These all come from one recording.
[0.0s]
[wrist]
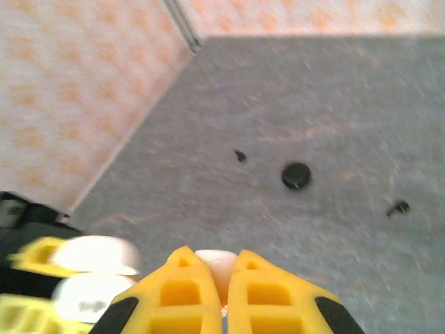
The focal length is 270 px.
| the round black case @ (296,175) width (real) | 1.9 inches. |
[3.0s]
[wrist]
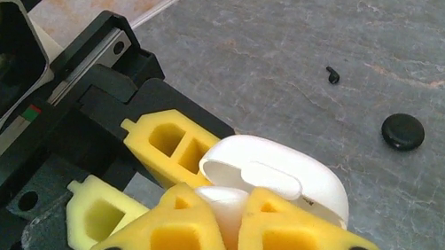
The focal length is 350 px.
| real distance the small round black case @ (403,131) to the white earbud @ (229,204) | 15.9 inches. |
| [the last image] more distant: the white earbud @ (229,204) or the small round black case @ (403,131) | The small round black case. |
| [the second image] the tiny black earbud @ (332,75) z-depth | 20.0 inches. |
